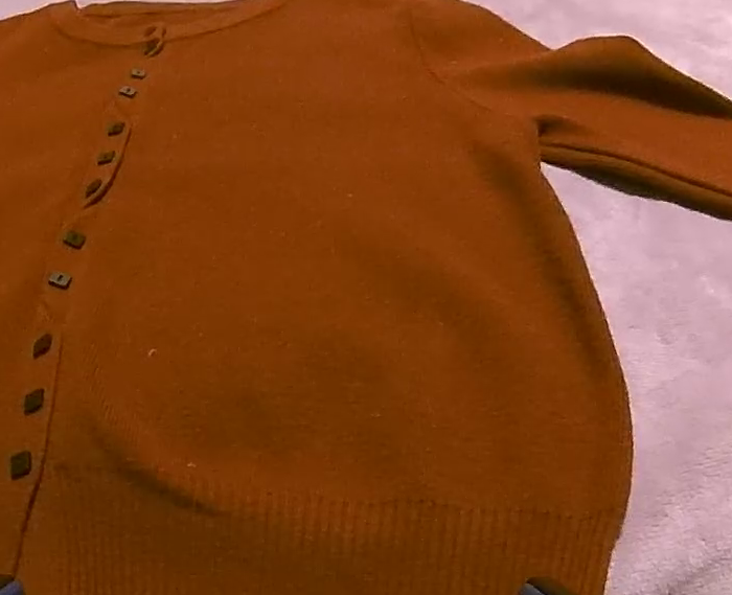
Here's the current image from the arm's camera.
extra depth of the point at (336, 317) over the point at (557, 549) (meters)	0.071
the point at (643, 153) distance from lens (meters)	0.408
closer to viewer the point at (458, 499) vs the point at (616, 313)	point at (458, 499)
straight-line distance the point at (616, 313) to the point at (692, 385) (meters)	0.049
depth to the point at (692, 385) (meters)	0.308
